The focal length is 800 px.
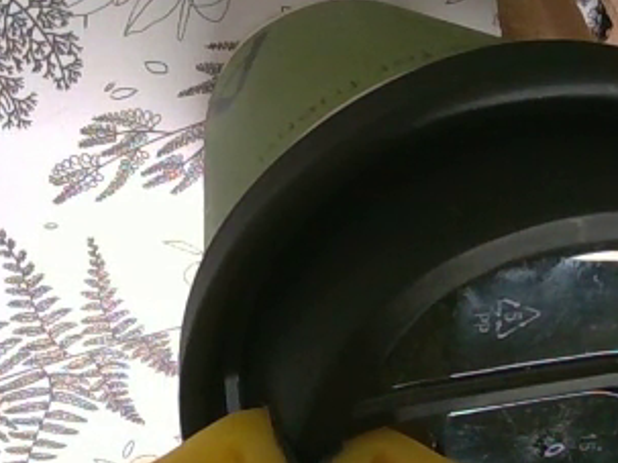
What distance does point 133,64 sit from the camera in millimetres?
187

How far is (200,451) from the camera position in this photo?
85 millimetres

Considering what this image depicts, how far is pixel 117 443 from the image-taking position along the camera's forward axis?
0.235m

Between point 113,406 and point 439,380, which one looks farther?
point 113,406

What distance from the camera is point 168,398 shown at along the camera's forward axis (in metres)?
0.232

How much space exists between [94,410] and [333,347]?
0.545ft

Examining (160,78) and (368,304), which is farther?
(160,78)

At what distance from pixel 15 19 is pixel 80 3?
0.050ft

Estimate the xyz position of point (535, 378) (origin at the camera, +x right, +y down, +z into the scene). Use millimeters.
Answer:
(26, 16, 92)

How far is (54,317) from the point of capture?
0.697 feet

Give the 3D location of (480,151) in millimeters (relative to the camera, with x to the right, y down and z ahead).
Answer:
(18, -9, 85)

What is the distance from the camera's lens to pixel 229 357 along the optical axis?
9.7cm

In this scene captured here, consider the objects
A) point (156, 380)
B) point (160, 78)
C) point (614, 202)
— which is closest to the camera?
point (614, 202)

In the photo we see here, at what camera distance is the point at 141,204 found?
0.203 metres

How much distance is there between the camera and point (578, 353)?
9.3 cm

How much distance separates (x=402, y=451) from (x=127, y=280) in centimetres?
14.1

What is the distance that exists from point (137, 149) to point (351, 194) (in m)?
0.120

